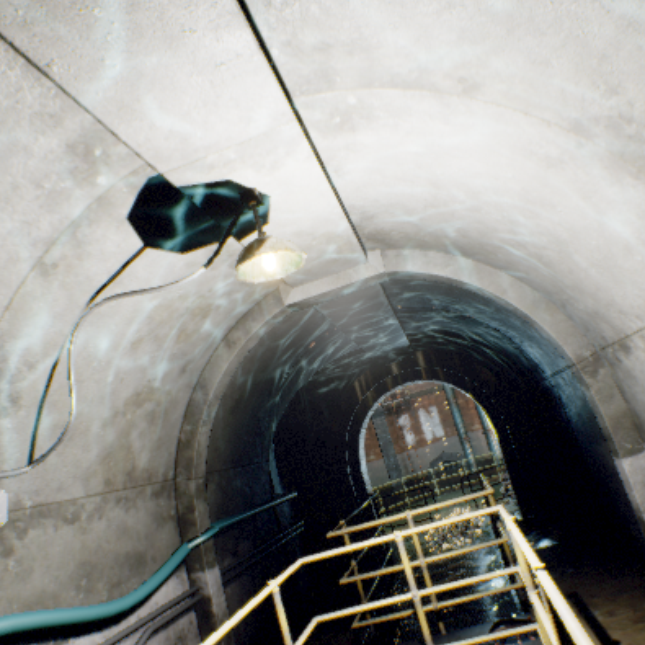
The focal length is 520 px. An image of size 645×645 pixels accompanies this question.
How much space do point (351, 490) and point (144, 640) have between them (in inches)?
316

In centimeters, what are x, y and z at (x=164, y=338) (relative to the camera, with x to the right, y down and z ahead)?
(-136, 17, 467)

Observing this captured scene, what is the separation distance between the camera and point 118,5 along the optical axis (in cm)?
209

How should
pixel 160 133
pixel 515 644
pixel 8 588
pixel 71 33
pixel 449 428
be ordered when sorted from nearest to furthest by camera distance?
pixel 71 33, pixel 160 133, pixel 8 588, pixel 515 644, pixel 449 428

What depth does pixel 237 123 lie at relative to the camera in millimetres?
2850

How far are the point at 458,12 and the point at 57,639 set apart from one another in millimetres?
4328

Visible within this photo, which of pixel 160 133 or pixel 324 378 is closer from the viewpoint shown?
pixel 160 133

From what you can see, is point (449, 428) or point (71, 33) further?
point (449, 428)

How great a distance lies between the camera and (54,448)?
3.58 meters

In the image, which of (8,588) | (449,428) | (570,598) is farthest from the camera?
(449,428)

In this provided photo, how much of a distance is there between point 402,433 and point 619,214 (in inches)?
955

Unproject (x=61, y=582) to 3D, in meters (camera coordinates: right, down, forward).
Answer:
(-1.85, 1.86, 3.67)

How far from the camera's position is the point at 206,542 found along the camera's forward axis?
526 cm

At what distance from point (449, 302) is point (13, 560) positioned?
555cm

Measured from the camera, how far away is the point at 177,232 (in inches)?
151

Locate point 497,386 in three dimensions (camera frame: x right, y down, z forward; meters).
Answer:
(3.94, 1.46, 11.35)

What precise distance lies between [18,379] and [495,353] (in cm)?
745

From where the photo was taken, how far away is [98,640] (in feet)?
12.5

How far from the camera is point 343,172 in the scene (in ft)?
12.3

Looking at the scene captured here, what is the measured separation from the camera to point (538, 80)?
2.38 metres

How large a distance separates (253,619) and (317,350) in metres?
3.92

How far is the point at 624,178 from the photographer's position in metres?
2.58

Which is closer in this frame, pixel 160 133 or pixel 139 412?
pixel 160 133
